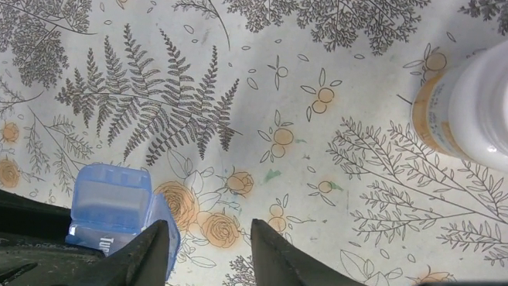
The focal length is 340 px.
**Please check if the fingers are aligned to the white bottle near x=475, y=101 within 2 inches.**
No.

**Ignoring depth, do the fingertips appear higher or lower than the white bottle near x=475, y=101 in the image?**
Lower.

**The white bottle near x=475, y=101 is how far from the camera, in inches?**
Approx. 4.5 inches.

